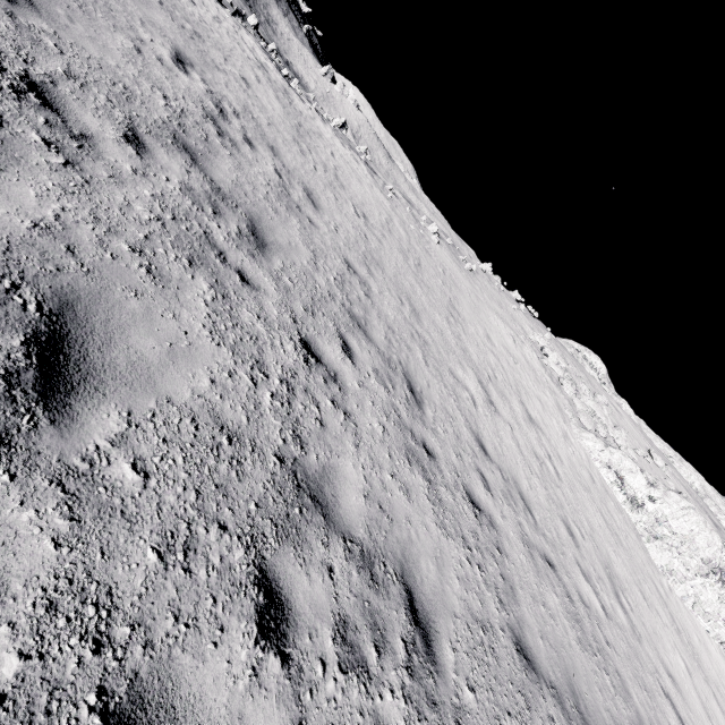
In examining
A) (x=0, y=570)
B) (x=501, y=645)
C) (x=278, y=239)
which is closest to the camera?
(x=0, y=570)

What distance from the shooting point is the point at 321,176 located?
458 inches

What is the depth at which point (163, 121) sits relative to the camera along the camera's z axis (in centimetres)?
585

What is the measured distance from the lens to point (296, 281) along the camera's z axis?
6.22m

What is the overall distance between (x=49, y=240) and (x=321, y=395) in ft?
10.3

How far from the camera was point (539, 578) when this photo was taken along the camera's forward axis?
6945mm

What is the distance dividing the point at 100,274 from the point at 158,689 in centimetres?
311

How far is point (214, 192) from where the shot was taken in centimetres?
582

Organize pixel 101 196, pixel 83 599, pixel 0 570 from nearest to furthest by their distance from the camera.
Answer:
pixel 0 570 → pixel 83 599 → pixel 101 196

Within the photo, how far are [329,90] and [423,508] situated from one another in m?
94.3

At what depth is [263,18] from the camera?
65.4 metres

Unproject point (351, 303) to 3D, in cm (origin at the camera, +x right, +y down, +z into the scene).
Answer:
(-23, -125, 759)

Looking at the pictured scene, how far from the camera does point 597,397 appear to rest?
21594 millimetres

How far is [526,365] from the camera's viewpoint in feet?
55.8

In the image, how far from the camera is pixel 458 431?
8031mm

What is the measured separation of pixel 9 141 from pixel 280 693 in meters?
5.07

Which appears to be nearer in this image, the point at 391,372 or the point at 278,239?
the point at 278,239

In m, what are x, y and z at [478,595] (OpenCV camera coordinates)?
(1.62, 3.24, 5.05)

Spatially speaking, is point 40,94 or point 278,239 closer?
point 40,94

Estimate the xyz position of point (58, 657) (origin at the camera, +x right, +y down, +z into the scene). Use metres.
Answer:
(-1.48, 1.44, 1.77)

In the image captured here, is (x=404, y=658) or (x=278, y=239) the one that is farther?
(x=278, y=239)

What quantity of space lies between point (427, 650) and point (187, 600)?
271 centimetres

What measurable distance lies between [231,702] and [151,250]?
3.99 metres
